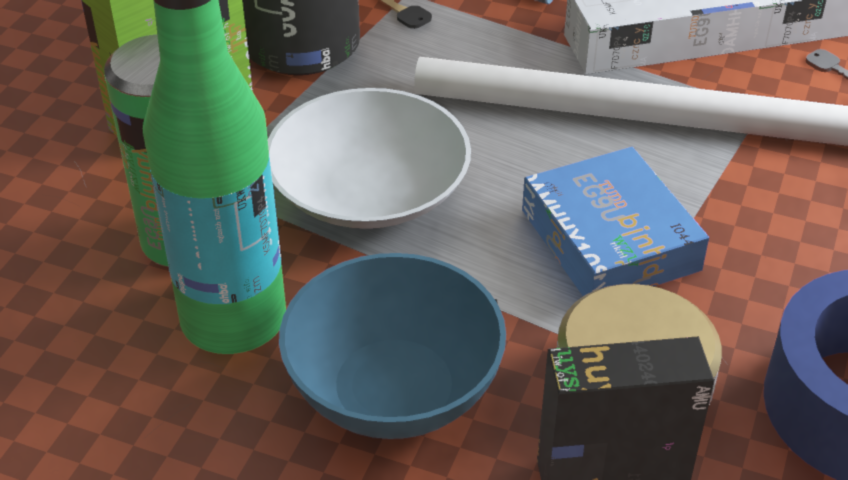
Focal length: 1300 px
Who is nearer to the camera, the key at column 825, row 62 or the box at column 624, row 410? the box
From where this photo was taken, how far away is the spot at column 636, row 434? roughly 24.0 inches
Tell me how far into the scene the spot at column 16, row 34 sits, measured from the camera. roughly 36.8 inches
Which is further off, the bowl at column 392, row 344 or the spot at column 553, row 42? the spot at column 553, row 42
Let me check the distance from the key at column 825, row 62 to the box at column 624, row 410. roughly 16.2 inches
How far from the camera would you say the spot at column 793, row 19 is? roughly 35.8 inches
What depth does the camera see the spot at column 403, row 328 at? roughly 28.2 inches
Find the depth of the spot at column 289, row 216. roughly 31.3 inches
